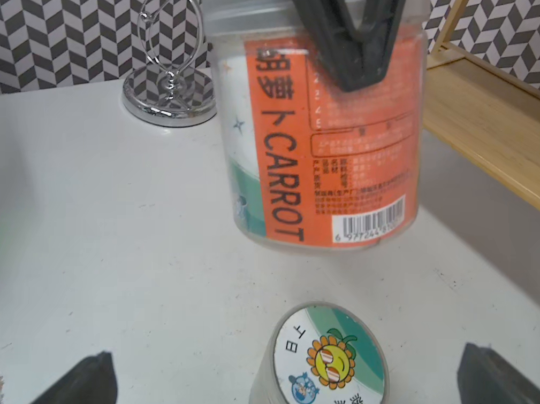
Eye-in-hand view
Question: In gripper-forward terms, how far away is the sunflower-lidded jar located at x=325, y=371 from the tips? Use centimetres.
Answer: About 8.5 centimetres

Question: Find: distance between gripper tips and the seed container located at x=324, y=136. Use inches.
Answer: About 2.5 inches

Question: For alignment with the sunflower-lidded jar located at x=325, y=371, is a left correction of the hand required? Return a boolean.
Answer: False

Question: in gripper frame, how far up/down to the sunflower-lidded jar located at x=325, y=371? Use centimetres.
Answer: Down 12.4 centimetres

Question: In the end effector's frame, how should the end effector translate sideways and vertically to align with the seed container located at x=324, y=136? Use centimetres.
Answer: Right 1.8 centimetres; up 4.3 centimetres

